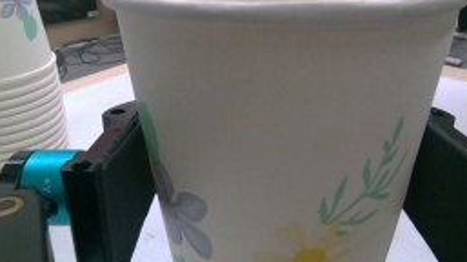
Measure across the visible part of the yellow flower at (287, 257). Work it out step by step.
Real size ≈ 1.7 cm
Edge pixels: (255, 256), (340, 260)
Apparent size = √((340 − 255)² + (260 − 256)²) = 85 px
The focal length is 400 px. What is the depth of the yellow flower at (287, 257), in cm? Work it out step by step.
Depth = focal length × real size / apparent size = 400 × 1.7 / 85 = 8.0 cm
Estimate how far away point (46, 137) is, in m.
0.247
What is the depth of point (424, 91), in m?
0.068
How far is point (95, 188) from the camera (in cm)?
6.9
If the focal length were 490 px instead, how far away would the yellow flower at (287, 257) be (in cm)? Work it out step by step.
Depth = focal length × real size / apparent size = 490 × 1.7 / 85 = 9.8 cm
